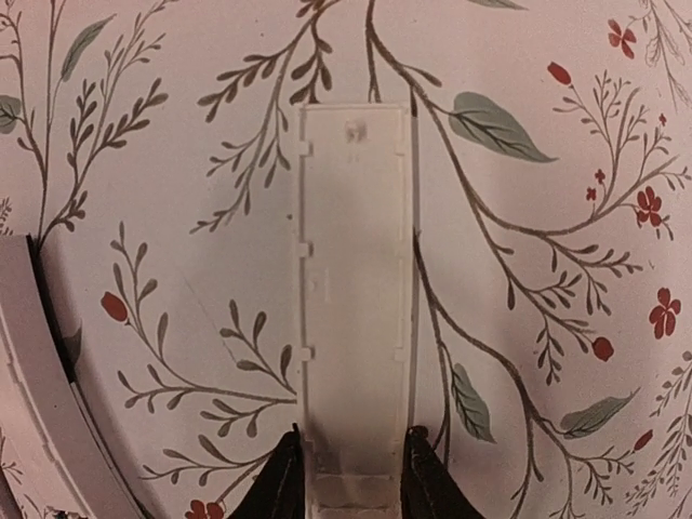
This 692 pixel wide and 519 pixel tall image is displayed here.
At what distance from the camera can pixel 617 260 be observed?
0.294ft

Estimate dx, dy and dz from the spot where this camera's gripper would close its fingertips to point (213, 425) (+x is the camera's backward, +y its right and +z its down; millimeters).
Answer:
(-2, -41, -3)

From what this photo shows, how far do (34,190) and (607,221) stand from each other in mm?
183

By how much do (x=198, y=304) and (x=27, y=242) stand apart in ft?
0.238

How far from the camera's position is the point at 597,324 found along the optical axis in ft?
0.298

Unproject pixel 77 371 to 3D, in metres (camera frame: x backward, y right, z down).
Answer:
(-0.096, -0.090, 0.038)

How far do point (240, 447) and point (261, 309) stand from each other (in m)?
0.043

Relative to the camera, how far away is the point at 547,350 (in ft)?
0.301

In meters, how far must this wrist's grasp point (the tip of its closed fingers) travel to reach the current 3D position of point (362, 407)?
0.013

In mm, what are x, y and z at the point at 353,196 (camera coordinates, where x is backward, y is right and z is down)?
(-90, 1, -15)

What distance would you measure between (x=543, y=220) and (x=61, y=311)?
15.0 cm

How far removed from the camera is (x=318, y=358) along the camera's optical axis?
93 millimetres

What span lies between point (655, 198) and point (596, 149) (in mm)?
28

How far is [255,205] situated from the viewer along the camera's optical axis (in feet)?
0.300

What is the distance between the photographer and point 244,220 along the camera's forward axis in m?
0.092

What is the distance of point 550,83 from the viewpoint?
3.42 inches

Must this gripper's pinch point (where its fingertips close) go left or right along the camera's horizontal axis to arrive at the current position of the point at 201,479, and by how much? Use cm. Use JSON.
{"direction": "left", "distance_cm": 4.8}

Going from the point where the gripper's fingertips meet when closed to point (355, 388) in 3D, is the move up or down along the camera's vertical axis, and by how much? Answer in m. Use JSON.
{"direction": "up", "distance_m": 0.018}

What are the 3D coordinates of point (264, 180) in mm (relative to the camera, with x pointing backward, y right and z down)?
(-91, -21, -20)

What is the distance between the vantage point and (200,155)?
0.299 feet

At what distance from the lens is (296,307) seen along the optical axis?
9.2 cm
